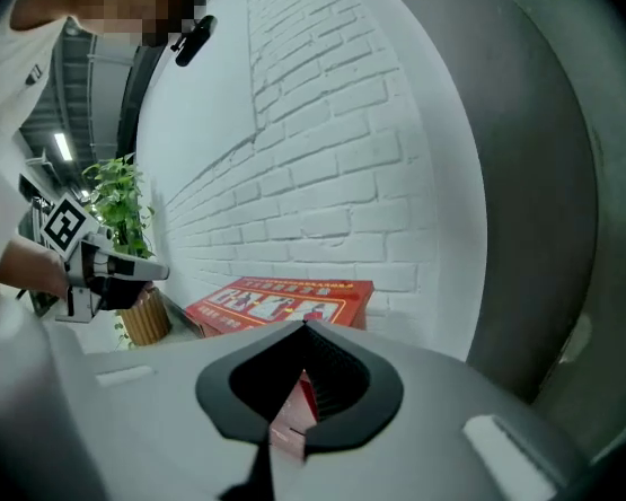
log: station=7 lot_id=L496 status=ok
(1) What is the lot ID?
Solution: The lot ID is L496.
(2) Report the depth value at point (356, 339).
Solution: 3.4 inches
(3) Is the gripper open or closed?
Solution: The gripper looks closed, with its black fingers meeting at the tip.
(4) Based on this photo, what's the distance between the spot at (280, 297) and point (402, 190)?
Solution: 11.3 inches
(5) What distance is point (381, 86) from the camera at?
Solution: 9.0 inches
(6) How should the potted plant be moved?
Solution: Lift it by its pot and keep it upright so the leaves aren't damaged.
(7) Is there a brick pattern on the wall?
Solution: Yes, white bricks.
(8) Which lies at the greater depth: the spot at (280, 297) or point (170, 156)?
Solution: Point (170, 156)
